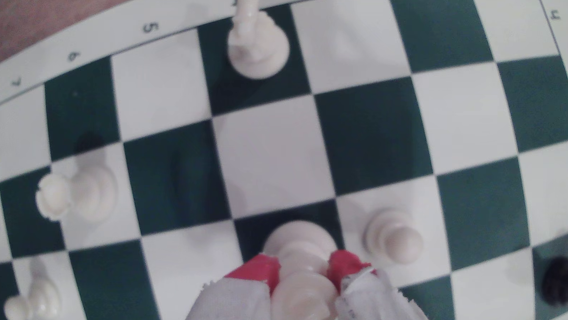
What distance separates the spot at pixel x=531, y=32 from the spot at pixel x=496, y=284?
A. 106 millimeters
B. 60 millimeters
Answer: A.
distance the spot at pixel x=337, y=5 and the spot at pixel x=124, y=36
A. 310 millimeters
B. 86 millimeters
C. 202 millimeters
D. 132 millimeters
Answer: B.
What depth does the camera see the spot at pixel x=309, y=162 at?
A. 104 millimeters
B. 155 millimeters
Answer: B.
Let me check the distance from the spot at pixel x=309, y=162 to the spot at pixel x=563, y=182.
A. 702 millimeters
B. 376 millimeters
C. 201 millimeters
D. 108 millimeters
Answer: D.
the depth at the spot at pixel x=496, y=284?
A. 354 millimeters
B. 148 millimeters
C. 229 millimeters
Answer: B.
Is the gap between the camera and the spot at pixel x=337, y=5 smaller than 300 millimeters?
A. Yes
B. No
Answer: A.
